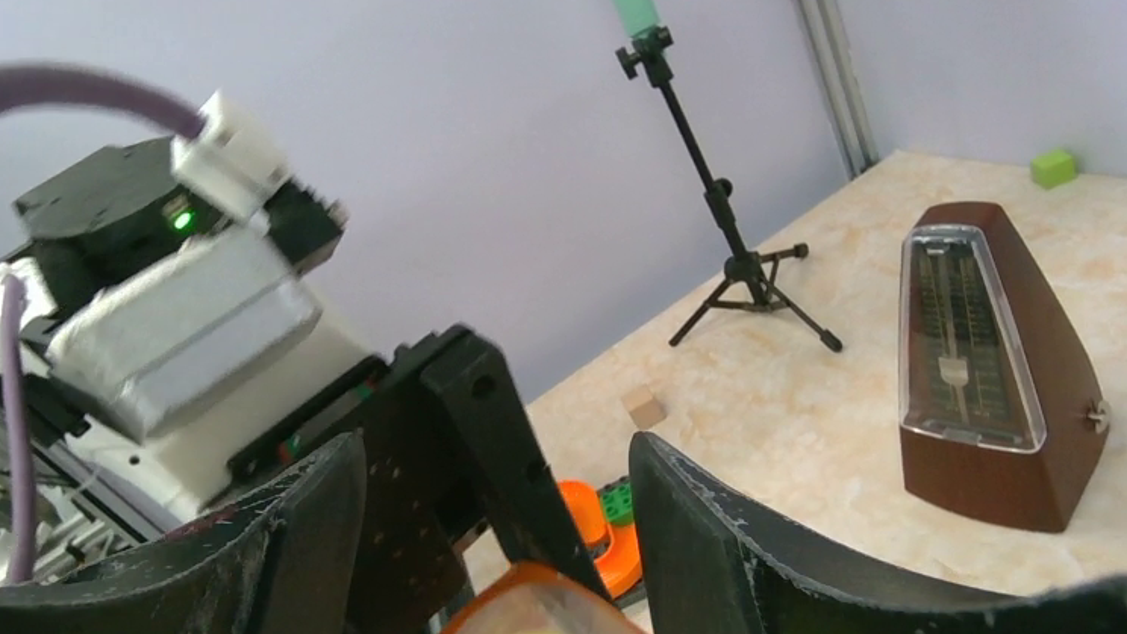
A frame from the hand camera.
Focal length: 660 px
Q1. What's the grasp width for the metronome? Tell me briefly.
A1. 4.4 inches or so.

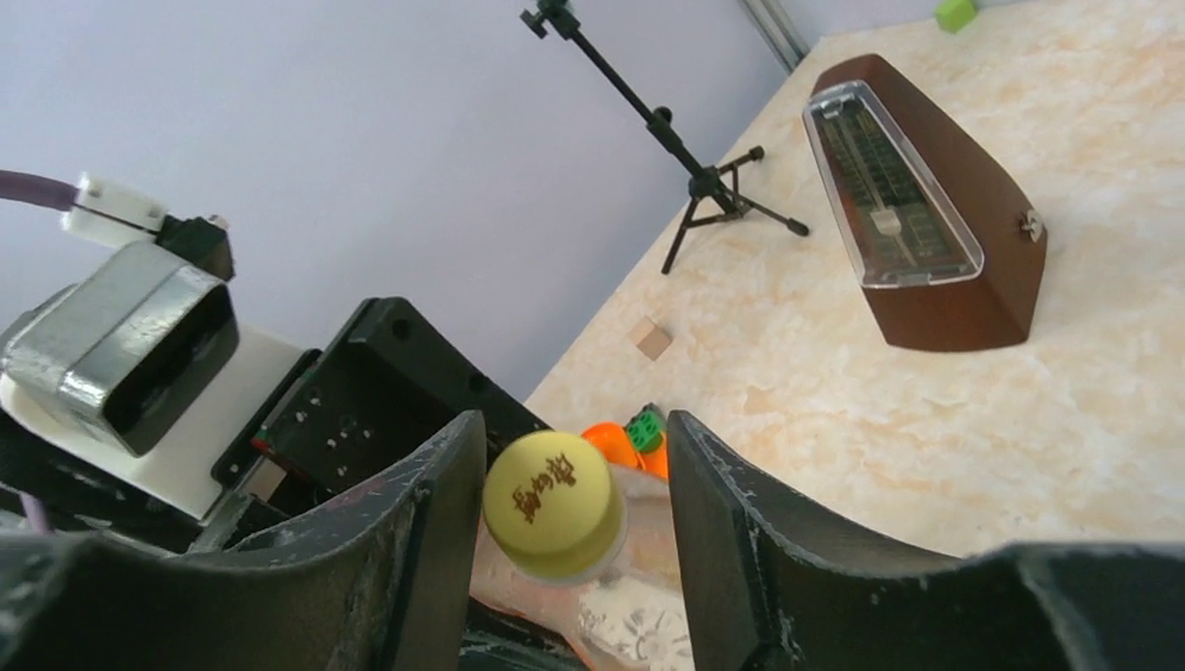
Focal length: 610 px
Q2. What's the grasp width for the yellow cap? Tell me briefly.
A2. 1.1 inches or so.

